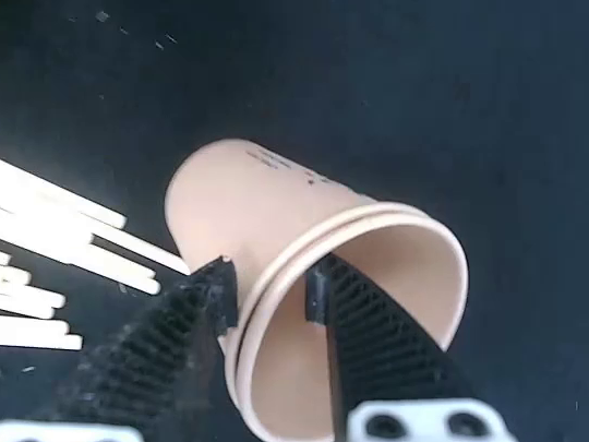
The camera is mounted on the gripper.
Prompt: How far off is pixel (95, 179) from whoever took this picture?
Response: 7.5 in

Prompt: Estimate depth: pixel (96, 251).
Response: 7.7 in

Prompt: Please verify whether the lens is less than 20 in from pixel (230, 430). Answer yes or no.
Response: Yes

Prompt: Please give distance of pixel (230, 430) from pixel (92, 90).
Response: 6.5 in

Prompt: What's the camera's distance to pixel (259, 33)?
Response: 7.7 in

